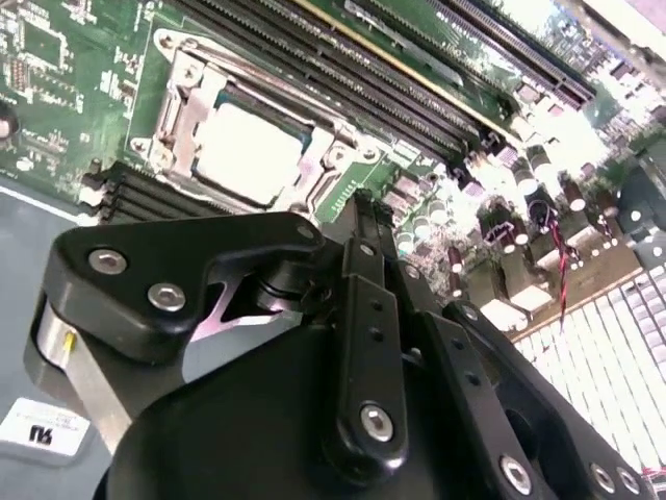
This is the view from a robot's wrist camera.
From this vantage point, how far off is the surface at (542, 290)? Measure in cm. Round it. 20 cm
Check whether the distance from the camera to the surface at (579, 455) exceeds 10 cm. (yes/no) No
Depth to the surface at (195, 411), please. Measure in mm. 59 mm
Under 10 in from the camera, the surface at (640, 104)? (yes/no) Yes
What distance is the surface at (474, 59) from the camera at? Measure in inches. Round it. 6 in
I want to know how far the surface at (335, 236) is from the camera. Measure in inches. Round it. 5 in
